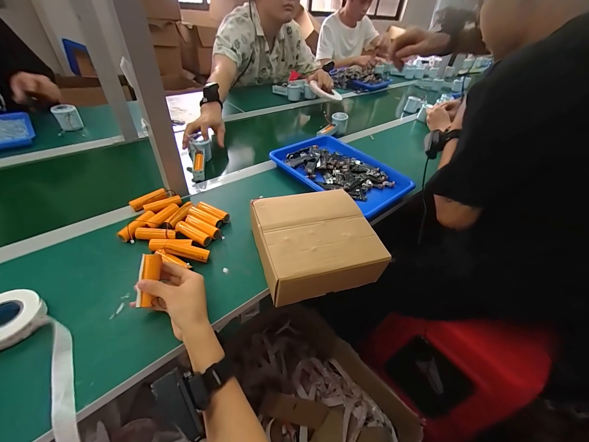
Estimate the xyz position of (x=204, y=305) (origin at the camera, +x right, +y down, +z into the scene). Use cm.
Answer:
(-11.9, 11.2, 33.2)

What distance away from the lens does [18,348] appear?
1.079 feet

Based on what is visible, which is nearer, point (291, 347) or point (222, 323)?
point (222, 323)

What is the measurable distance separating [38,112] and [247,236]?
0.89 meters

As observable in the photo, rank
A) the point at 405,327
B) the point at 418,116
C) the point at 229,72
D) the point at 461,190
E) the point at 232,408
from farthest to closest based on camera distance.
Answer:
the point at 418,116
the point at 229,72
the point at 405,327
the point at 461,190
the point at 232,408

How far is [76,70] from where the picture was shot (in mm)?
2049

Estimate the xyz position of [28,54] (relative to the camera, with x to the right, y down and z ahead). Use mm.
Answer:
(-846, -530, 798)

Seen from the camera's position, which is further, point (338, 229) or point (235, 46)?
point (235, 46)

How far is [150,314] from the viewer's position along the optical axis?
1.218ft

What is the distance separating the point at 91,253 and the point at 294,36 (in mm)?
1244

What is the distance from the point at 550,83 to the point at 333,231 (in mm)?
373

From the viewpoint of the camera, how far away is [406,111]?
45.74 inches

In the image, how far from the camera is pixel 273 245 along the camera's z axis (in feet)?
1.27

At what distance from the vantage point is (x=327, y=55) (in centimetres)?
174.5

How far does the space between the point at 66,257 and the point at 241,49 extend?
962mm

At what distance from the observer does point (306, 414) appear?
66.0 cm

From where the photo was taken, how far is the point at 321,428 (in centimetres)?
69.0

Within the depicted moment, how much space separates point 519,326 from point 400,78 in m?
1.59

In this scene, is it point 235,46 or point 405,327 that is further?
point 235,46

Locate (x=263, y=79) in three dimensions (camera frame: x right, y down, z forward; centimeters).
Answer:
(-15.3, -69.5, 123.3)

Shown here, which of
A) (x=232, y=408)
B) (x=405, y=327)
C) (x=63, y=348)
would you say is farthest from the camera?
(x=405, y=327)

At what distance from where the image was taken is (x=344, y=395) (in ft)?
2.40

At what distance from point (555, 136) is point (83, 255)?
79.4 cm
